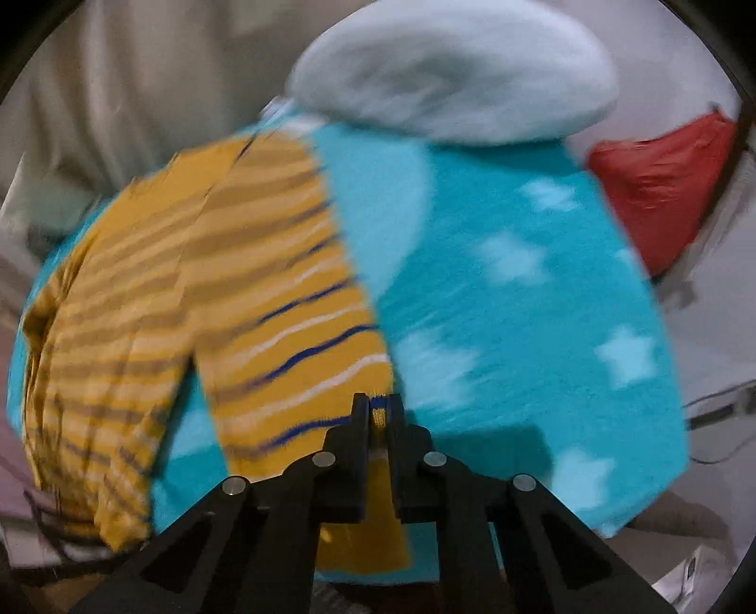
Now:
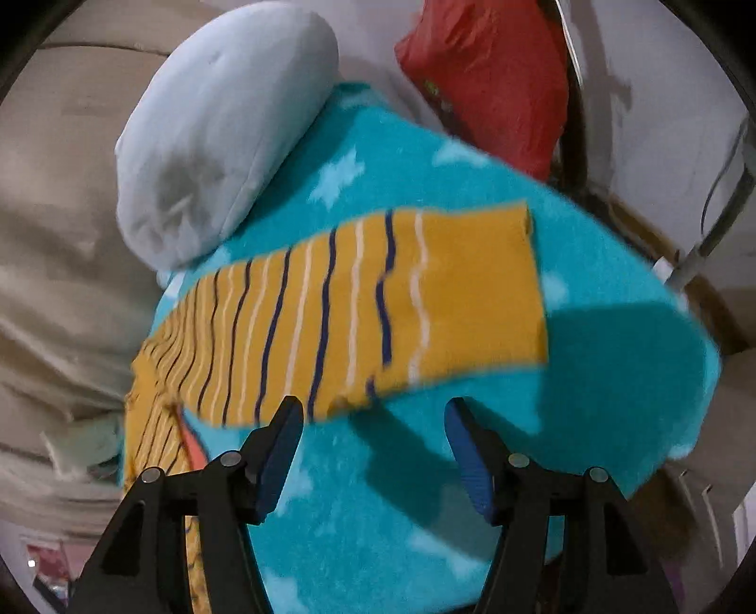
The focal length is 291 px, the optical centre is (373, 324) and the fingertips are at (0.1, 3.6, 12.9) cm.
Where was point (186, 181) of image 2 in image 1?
[460, 77]
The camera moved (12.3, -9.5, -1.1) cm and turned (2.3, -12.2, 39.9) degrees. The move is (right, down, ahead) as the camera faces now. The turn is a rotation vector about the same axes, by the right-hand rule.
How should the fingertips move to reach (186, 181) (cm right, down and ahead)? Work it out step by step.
Match in image 1: (460, 77)
Lens distortion: too large to triangulate
Estimated depth ≈ 19.7 cm
Right of the camera ≈ -16.8 cm
Down from the camera ≈ -12.9 cm
Offset = (right, down, depth) − fingertips = (-16.8, -12.9, 19.7) − (0.1, 3.6, 12.9) = (-16.9, -16.5, 6.8) cm
Between the fingers? no
